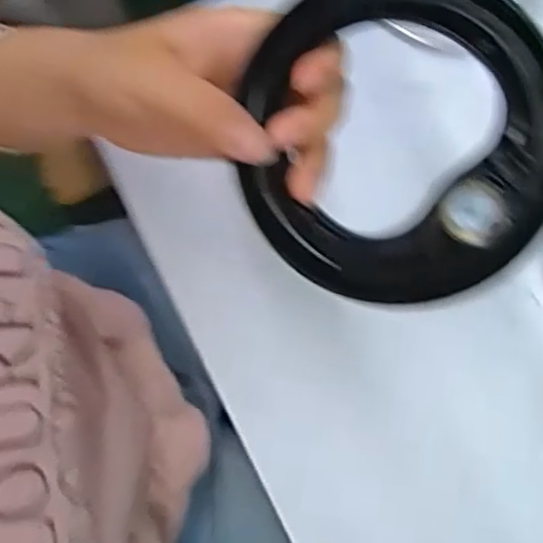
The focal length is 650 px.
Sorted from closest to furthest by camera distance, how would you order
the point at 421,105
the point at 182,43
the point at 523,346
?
1. the point at 182,43
2. the point at 523,346
3. the point at 421,105

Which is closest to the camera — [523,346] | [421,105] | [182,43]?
[182,43]

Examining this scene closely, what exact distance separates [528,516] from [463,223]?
0.20 m

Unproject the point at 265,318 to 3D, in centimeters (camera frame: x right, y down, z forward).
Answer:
(-0.1, 2.5, 40.7)

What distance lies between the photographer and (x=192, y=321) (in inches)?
16.34

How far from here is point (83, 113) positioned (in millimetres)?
309

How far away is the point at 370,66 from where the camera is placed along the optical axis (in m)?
0.43

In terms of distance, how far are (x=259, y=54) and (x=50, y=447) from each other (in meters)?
0.17

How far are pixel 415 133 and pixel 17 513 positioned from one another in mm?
297

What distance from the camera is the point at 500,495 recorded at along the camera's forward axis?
14.56 inches

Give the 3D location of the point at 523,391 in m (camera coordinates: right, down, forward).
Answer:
(0.146, 0.068, 0.376)

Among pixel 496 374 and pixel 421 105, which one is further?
pixel 421 105

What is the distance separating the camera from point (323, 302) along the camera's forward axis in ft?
1.32

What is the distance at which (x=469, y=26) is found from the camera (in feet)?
0.74

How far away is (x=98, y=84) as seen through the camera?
27.4 centimetres

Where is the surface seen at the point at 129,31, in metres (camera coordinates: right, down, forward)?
(-0.059, -0.101, 0.272)

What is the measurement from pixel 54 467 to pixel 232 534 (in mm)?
292

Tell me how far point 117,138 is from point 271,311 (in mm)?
145

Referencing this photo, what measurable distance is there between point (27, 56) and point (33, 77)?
1.1 cm

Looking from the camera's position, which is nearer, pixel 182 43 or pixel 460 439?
pixel 182 43

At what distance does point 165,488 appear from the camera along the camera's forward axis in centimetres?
47.5

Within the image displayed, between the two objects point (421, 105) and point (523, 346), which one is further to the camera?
point (421, 105)

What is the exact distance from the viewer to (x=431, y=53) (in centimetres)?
42.5
